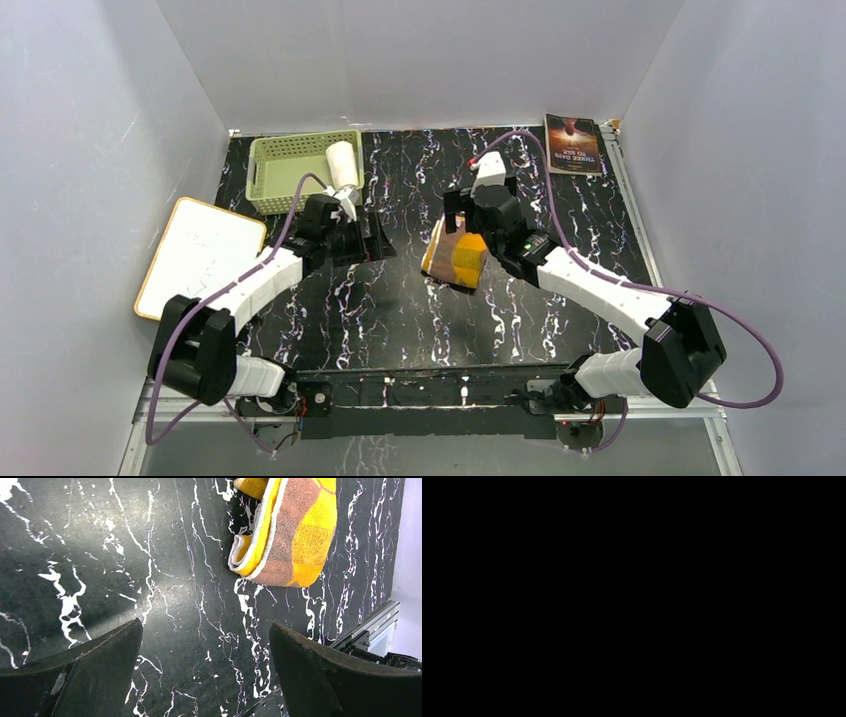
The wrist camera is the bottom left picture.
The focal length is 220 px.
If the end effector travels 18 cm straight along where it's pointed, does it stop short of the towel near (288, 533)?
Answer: no
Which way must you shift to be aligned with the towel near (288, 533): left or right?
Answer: right
